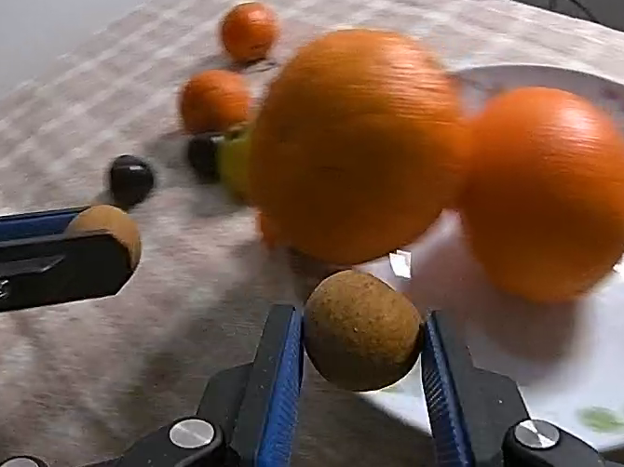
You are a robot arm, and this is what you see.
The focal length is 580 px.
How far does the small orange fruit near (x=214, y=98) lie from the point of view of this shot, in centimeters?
28.2cm.

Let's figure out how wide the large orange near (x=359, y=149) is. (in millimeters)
69mm.

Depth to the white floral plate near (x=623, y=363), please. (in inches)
6.4in.

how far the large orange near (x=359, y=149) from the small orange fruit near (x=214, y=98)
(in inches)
6.1in.

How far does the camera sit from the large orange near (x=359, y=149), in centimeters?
15.0cm.

